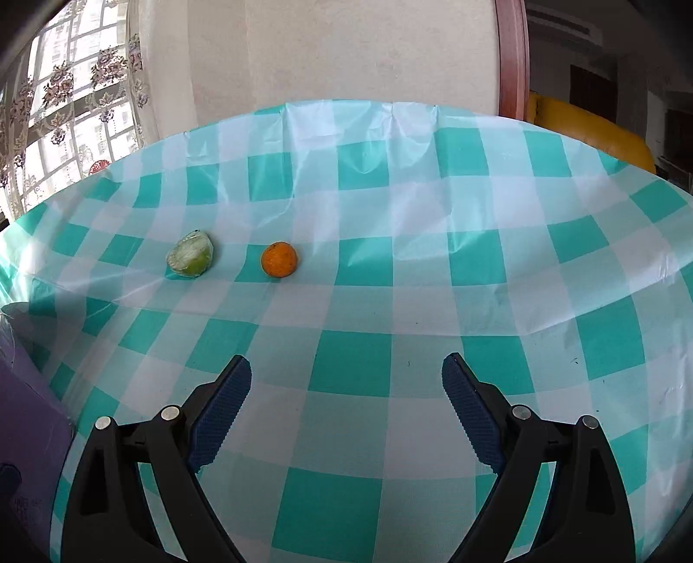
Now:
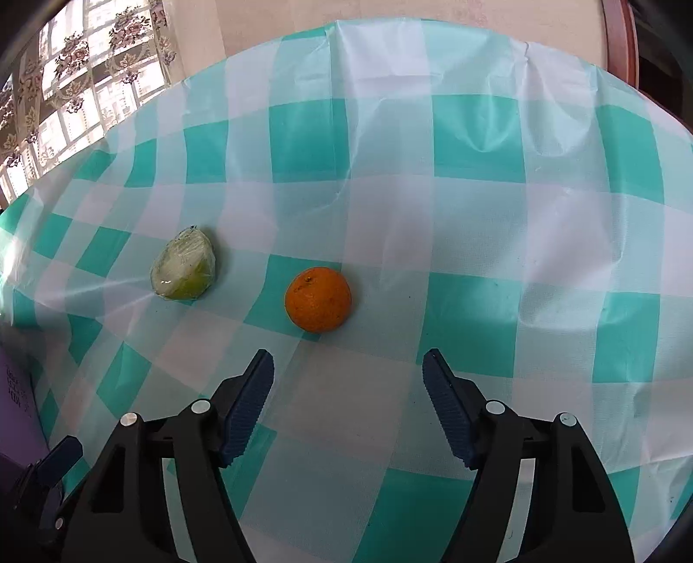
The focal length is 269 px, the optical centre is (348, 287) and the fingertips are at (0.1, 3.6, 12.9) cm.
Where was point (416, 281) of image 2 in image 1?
[332, 245]
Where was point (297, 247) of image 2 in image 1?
[264, 236]
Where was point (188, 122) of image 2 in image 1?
[189, 163]
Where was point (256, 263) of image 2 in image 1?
[239, 249]
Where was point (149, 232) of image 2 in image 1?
[158, 238]
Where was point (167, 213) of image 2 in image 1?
[172, 224]
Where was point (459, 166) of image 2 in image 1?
[352, 183]
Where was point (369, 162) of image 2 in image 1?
[304, 187]
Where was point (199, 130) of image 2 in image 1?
[198, 169]
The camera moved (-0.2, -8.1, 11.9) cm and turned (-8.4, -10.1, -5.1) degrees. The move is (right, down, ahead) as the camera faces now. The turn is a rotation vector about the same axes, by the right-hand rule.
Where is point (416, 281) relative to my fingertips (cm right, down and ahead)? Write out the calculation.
Match in image 1: (332, 245)
Lens distortion: small
Corrected for the turn = (332, 245) rotated by (8.4, 10.1, 5.1) degrees = (386, 204)
Shift in y = 204 - 281 = -77 px
Pixels from centre = 204 - 287 = -83 px
Depth = (focal length · move down - pixels from centre · move ahead) / shift = (269 · (-8.1) - (-83) · 11.9) / (-77) = (-2178.9 - (-987.7)) / (-77) = -1191.2 / (-77) = 15.5 cm
Right of the camera = (x - centre x) · depth / focal length = (416 - 348) · 15.5 / 269 = 3.9 cm
Down from the camera = (y - centre y) · depth / focal length = (281 - 287) · 15.5 / 269 = -0.3 cm
Offset = (right, down, depth) - fingertips = (3.9, -0.3, 15.5) - (0.1, 3.6, 12.9) = (3.8, -3.9, 2.6) cm
Between the fingers? no
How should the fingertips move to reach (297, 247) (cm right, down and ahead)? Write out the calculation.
Match in image 1: (264, 236)
Lens distortion: small
Corrected for the turn = (264, 236) rotated by (8.4, 10.1, 5.1) degrees = (318, 191)
Shift in y = 191 - 247 = -56 px
Pixels from centre = 191 - 287 = -96 px
Depth = (focal length · move down - pixels from centre · move ahead) / shift = (269 · (-8.1) - (-96) · 11.9) / (-56) = (-2178.9 - (-1142.4)) / (-56) = -1036.5 / (-56) = 18.5 cm
Right of the camera ≈ -3.6 cm
Down from the camera ≈ -2.9 cm
Offset = (right, down, depth) - fingertips = (-3.6, -2.9, 18.5) - (0.1, 3.6, 12.9) = (-3.7, -6.5, 5.6) cm
Between the fingers? no
